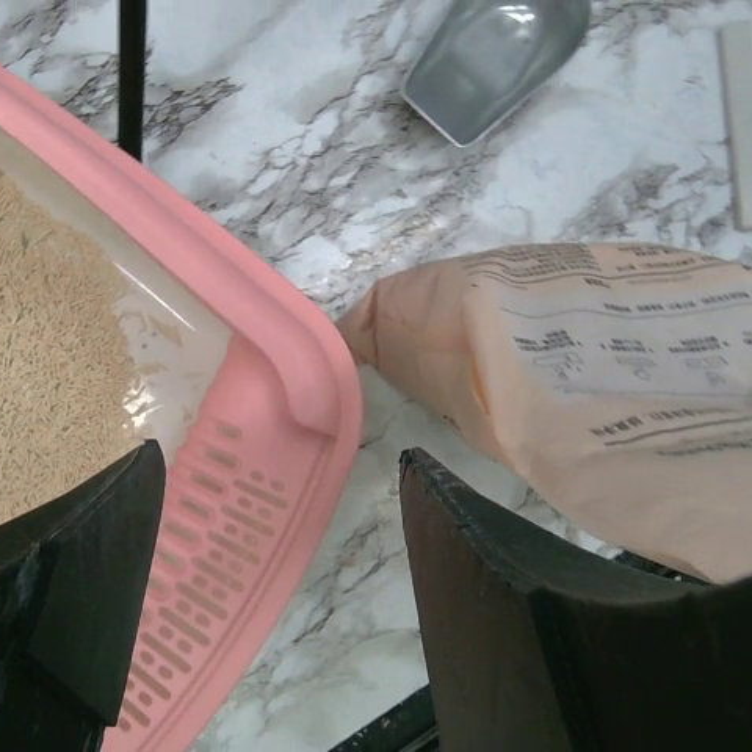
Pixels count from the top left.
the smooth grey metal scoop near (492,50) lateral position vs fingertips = right 13.0 cm
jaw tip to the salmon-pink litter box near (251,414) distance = 12.3 cm
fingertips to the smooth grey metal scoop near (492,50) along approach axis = 34.8 cm
